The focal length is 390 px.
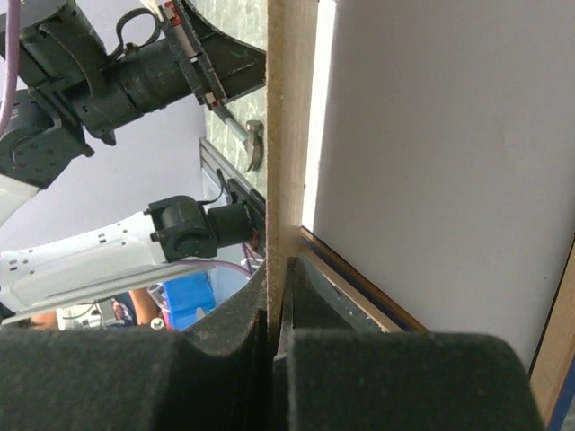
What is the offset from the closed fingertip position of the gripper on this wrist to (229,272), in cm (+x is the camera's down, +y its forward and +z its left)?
(10.4, 69.0, 12.3)

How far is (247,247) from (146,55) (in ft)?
1.20

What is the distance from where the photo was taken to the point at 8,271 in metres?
0.48

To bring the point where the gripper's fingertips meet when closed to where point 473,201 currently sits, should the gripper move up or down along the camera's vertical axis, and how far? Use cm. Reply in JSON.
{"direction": "up", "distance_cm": 2.7}

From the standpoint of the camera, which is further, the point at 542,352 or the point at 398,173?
the point at 398,173

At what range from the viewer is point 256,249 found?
1.986 ft

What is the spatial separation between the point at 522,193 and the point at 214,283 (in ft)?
2.87

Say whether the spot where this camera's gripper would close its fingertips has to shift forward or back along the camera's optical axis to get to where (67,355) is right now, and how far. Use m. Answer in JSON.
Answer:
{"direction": "back", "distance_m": 0.117}

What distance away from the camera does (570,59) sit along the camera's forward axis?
0.577 feet

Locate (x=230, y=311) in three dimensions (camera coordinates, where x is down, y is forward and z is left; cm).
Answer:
(2.2, 9.0, 1.3)

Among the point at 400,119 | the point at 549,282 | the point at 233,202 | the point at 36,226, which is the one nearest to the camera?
the point at 549,282

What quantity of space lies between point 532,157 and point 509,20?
73 millimetres

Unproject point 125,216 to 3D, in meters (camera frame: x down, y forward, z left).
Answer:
(0.003, 0.840, 0.345)

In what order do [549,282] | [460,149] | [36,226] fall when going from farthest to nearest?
[36,226], [460,149], [549,282]

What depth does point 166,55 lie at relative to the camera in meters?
0.36

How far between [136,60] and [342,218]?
0.24 metres

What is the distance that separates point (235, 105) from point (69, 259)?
314mm

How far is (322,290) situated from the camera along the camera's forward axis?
0.349ft

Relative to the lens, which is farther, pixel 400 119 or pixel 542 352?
pixel 400 119

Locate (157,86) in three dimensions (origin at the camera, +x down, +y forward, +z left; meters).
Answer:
(-0.119, 0.362, 0.120)

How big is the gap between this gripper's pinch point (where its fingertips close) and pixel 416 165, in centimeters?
16.3

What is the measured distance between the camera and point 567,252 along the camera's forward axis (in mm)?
195

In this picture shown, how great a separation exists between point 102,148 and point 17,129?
429 mm

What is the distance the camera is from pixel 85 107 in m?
0.36

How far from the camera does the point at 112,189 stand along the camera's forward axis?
0.80 m

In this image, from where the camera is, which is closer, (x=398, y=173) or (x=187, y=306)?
(x=398, y=173)

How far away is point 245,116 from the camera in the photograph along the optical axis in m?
0.57
